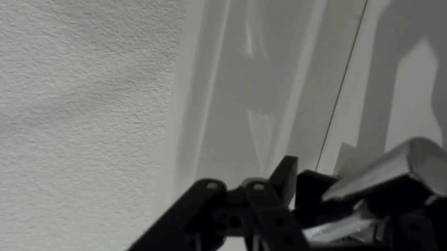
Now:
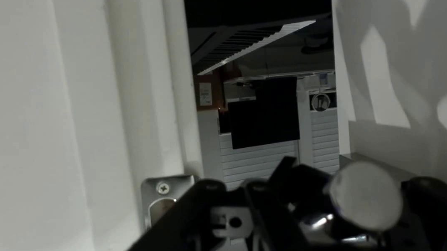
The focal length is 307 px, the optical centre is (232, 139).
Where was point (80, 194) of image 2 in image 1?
hidden
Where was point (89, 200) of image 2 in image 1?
hidden
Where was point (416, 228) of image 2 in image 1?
on the gripper
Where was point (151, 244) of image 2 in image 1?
on the gripper
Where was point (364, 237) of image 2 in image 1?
on the gripper
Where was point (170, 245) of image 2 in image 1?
on the gripper
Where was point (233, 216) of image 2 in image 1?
on the gripper
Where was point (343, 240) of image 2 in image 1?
on the gripper
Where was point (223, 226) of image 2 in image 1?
on the gripper
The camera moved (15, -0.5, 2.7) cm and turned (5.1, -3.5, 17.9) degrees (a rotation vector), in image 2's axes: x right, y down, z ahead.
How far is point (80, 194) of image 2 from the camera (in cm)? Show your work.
Same point in image 1: hidden, so can't triangulate
Estimated depth ≈ 19.1 cm
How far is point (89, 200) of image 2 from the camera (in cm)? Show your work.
Same point in image 1: hidden, so can't triangulate
Estimated depth ≈ 19.2 cm
